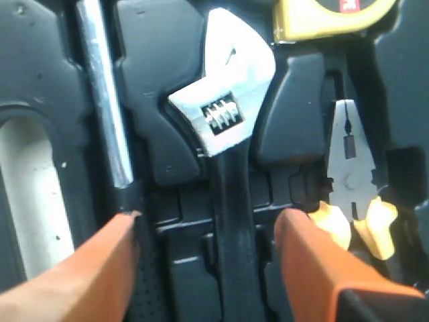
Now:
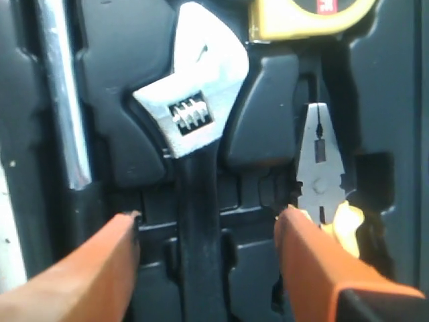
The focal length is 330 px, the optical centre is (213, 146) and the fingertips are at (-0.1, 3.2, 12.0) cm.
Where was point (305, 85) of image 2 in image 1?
[331, 82]
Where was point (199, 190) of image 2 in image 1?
[232, 188]
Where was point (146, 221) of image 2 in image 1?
[183, 218]
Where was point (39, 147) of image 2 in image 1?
[87, 150]
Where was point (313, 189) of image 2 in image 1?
[344, 185]
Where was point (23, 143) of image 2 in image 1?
[72, 146]
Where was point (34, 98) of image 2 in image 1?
[80, 104]
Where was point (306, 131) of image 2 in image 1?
[335, 127]
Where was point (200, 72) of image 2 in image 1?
[229, 74]
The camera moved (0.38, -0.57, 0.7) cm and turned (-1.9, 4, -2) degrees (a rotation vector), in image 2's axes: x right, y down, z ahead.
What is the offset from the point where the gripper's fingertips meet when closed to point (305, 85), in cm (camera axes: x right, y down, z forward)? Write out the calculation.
Same point in image 1: (331, 82)
Lens distortion: small
Without the rotation = (331, 82) rotated by (1.9, -4, 2) degrees = (309, 76)
Disparity in y = 76 − 85 = -9 px, too small to triangulate
Estimated depth ≈ 16.7 cm
Right of the camera = (x − centre x) × depth / focal length = (305 − 213) × 16.7 / 330 = 4.7 cm
Down from the camera = (y − centre y) × depth / focal length = (85 − 146) × 16.7 / 330 = -3.1 cm
From the fingertips = (right, down, depth) − fingertips = (4.7, -3.1, 16.7) − (-0.1, 3.2, 12.0) = (4.8, -6.3, 4.7) cm
Between the fingers? no
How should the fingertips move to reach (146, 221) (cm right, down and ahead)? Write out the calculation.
Same point in image 1: (183, 218)
Lens distortion: small
Without the rotation = (183, 218) rotated by (1.9, -4, 2) degrees = (158, 206)
Disparity in y = 206 − 221 = -15 px
Pixels from centre = 206 − 146 = 60 px
Depth = (focal length × move down − pixels from centre × move ahead) / disparity = (330 × (-0.57) − 60 × 0.7) / (-15) = (-188.1 − 42) / (-15) = -230.1 / (-15) = 15.3 cm
Right of the camera = (x − centre x) × depth / focal length = (146 − 213) × 15.3 / 330 = -3.1 cm
Down from the camera = (y − centre y) × depth / focal length = (221 − 146) × 15.3 / 330 = 3.5 cm
From the fingertips = (right, down, depth) − fingertips = (-3.1, 3.5, 15.3) − (-0.1, 3.2, 12.0) = (-3.0, 0.3, 3.3) cm
Between the fingers? no
